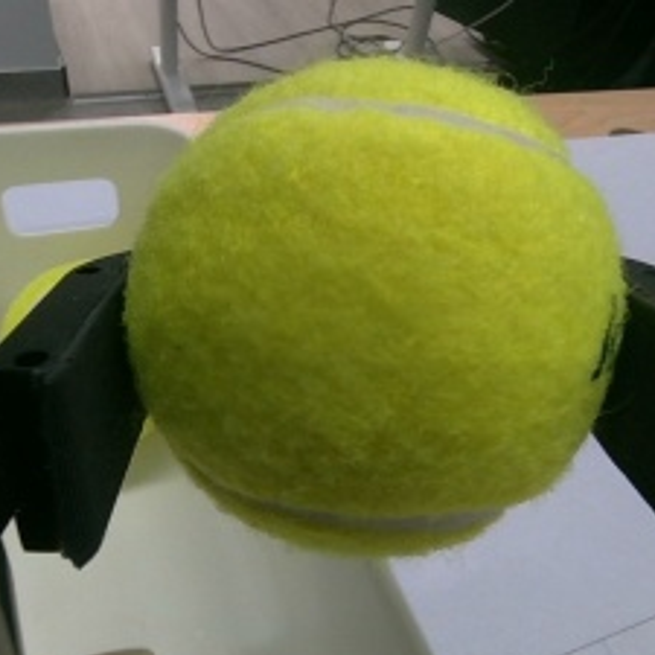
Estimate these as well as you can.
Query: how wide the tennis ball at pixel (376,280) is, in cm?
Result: About 6.7 cm
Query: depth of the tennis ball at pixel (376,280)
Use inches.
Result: About 2.9 in
